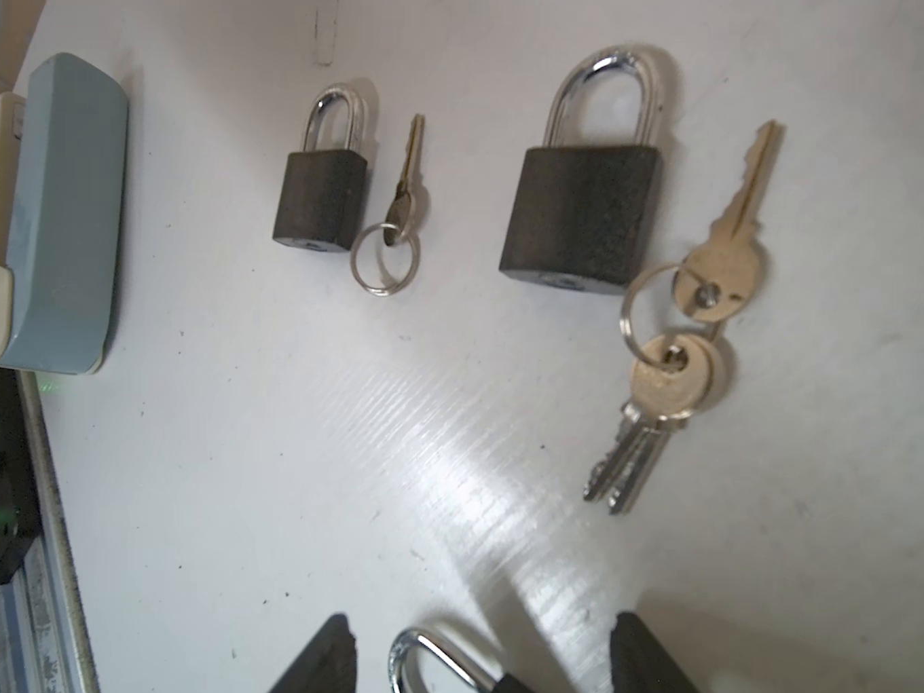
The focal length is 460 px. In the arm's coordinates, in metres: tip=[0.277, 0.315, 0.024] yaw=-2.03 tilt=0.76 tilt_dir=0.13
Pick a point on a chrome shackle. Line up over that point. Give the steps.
Chrome shackle: pixel (445, 649)
Going straight down, the gripper lands at: (517, 611)
Gap right in the image ~ -0.020 m
Gap up in the image ~ -0.011 m
Image right, in the arm's axes = (cos(yaw), sin(yaw)) = (cos(-2.03), sin(-2.03)) = (-0.443, -0.896)
Image up, in the arm's axes = (-sin(yaw), cos(yaw)) = (0.896, -0.443)
Move = gap right * image right + gap up * image up = -0.020 * (-0.443, -0.896) + (-0.011) * (0.896, -0.443) = (-0.001, 0.023) m
Target = tip + move = (0.277, 0.315) + (-0.001, 0.023) = (0.276, 0.338) m
Distance to move = sqrt((-0.001)**2 + 0.023**2) = 0.023 m
Lined up before the move (within 0.02 m)? 0.023 >= 0.02, so no
